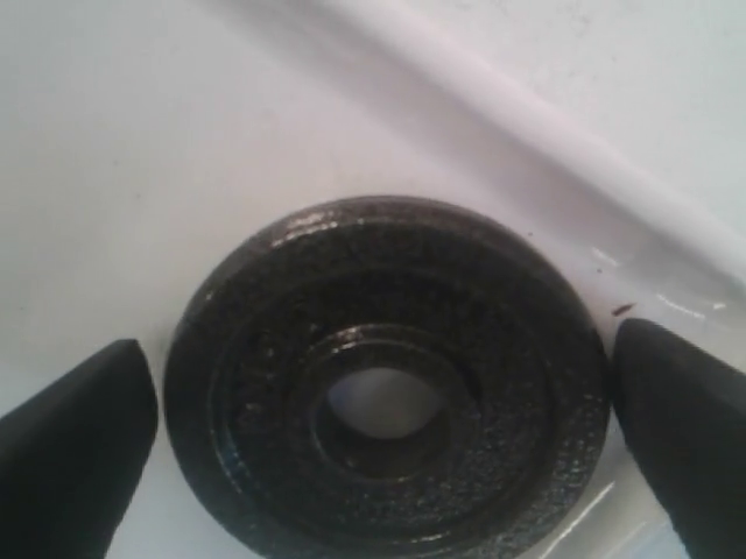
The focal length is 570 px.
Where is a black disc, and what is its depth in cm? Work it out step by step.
Position in the image: (421, 288)
Endpoints: (165, 379), (605, 376)
Size in pixels = √((605 − 165)² + (379 − 376)²) = 440 px
Real size ≈ 8.1 cm
Depth = focal length × real size / size in pixels = 570 × 8.1 / 440 = 10.5 cm
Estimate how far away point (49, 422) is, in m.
0.08
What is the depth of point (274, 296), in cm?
10.1
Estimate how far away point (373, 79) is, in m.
0.10
